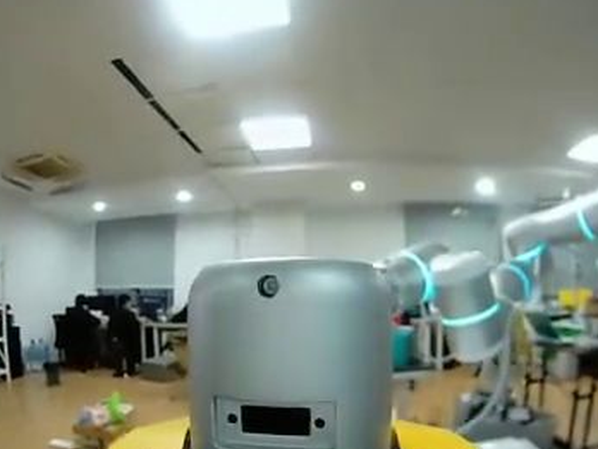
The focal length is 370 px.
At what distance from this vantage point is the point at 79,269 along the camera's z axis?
5.377 m

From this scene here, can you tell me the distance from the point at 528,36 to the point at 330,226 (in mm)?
3923

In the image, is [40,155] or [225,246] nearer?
[40,155]

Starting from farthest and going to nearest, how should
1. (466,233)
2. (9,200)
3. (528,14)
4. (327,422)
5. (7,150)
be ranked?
1. (466,233)
2. (9,200)
3. (7,150)
4. (528,14)
5. (327,422)

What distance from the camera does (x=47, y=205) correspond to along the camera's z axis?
4504 mm

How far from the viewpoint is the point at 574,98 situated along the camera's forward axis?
92.76 inches

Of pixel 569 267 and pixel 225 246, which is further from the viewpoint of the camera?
pixel 225 246

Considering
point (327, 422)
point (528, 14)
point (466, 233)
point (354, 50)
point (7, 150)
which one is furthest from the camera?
point (466, 233)

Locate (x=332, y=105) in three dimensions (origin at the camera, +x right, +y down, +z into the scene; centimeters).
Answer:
(27.7, -99.8, 293.5)

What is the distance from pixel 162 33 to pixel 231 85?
76.3cm

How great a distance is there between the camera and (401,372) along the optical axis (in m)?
1.431

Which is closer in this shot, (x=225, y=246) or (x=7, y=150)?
(x=7, y=150)

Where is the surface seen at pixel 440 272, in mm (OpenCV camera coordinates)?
(222, 72, 537)

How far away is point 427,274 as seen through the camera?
57.4 cm

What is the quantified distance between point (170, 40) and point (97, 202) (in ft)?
11.498

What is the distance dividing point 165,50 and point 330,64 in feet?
3.658

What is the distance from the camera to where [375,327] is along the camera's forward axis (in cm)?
7.8

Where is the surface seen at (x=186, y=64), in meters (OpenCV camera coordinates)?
(-0.758, -1.111, 2.245)

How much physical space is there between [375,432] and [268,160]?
13.249 ft

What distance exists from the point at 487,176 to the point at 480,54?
99.90 inches

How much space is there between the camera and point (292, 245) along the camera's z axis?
5344mm

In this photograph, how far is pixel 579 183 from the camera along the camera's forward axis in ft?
13.329

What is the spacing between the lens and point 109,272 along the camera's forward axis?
545.1 centimetres
